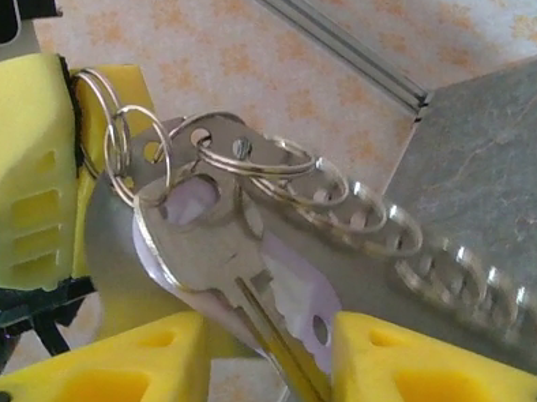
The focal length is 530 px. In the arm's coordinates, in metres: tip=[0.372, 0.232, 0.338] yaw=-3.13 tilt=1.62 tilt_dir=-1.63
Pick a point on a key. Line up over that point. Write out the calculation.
Key: pixel (205, 236)
Spot straight below the gripper: (273, 336)
Error right in the picture ≈ 0.007 m (as if seen from straight overhead; perspective puts the point's pixel left of the landing spot)
Error up in the picture ≈ 0.006 m
Picture right, in the arm's axes = (cos(yaw), sin(yaw)) = (cos(-3.13), sin(-3.13)) = (-1.000, -0.012)
Picture up, in the arm's axes = (-sin(yaw), cos(yaw)) = (0.012, -1.000)
Move = error right · picture right + error up · picture up = 0.007 · (-1.000, -0.012) + 0.006 · (0.012, -1.000) = (-0.007, -0.006) m
Goal = tip + move = (0.372, 0.232) + (-0.007, -0.006) = (0.365, 0.226) m
Distance to move = √((-0.007)² + (-0.006)²) = 0.009 m
Lined up to begin with (within 0.02 m)? 0.009 < 0.02, so yes
